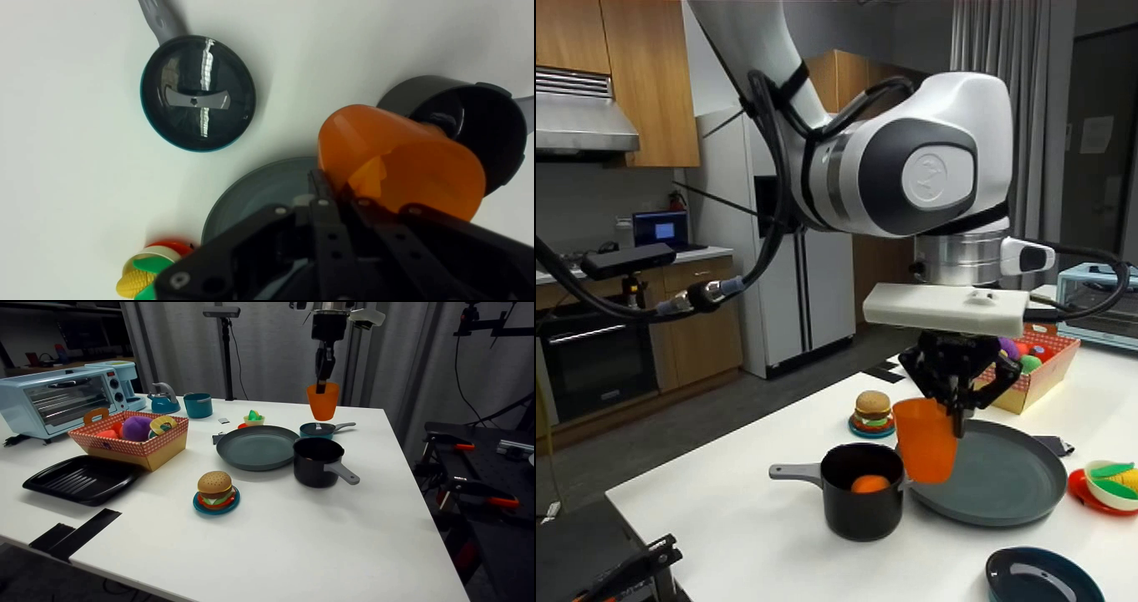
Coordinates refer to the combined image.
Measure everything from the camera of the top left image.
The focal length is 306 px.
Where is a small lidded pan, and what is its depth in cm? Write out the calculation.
Position in the image: (198, 94)
Opposite edges: (142, 76), (250, 74)
Apparent size = √((250 - 142)² + (76 - 74)²) = 108 px
Physical size ≈ 10.8 cm
Distance = focal length · physical size / apparent size = 306 · 10.8 / 108 = 30.6 cm
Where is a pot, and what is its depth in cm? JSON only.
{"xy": [496, 137], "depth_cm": 26.8}
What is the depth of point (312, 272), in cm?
9.0
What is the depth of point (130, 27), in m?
0.310
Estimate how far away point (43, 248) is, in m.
0.415
